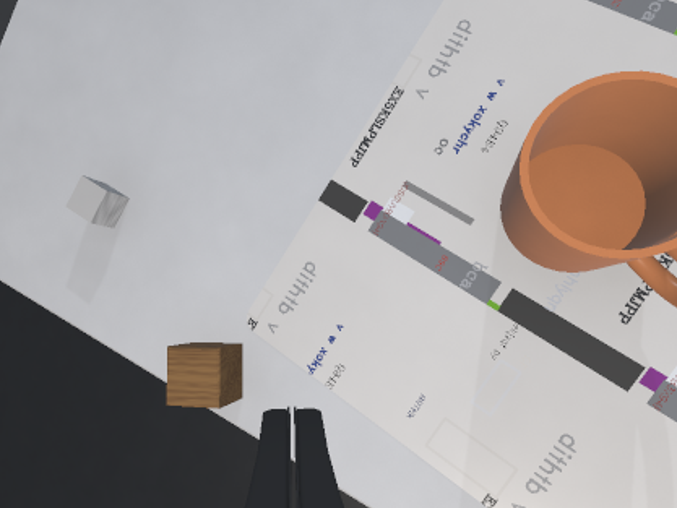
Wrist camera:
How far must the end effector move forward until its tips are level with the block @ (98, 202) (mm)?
About 195 mm

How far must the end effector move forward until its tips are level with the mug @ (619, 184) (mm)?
About 126 mm

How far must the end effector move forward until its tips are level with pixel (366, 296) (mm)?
About 138 mm

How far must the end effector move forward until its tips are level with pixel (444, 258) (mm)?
About 136 mm

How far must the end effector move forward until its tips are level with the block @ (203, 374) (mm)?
About 115 mm

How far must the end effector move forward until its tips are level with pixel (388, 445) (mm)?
About 97 mm

